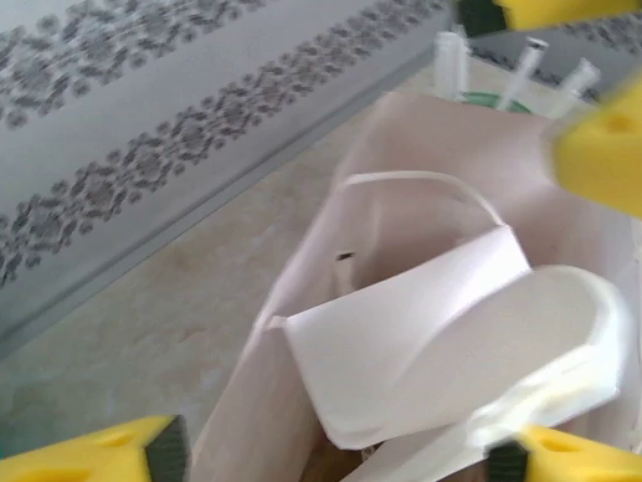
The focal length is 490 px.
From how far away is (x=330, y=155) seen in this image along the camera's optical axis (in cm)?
63.2

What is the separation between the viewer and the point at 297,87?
64.2 cm

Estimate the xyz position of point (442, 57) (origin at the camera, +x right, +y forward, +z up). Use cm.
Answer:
(10.3, 41.6, 15.4)

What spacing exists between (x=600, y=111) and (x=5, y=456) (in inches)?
19.29

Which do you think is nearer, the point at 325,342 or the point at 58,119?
the point at 325,342

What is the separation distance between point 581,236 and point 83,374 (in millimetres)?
429

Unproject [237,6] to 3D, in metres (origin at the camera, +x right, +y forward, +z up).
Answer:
(-0.086, 0.521, 0.244)

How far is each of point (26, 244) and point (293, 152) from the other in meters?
0.327

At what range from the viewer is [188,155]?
56.7cm

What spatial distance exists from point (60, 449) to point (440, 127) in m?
0.201

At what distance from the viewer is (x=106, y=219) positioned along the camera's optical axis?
528mm

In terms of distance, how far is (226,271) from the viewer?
0.519 metres

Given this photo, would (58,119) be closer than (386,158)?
No

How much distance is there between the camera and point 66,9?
40.6 centimetres

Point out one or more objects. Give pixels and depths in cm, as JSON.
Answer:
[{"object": "bag", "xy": [441, 323], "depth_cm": 16.9}]

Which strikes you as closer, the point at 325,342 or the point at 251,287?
the point at 325,342

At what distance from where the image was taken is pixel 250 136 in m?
0.623

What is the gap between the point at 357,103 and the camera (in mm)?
720
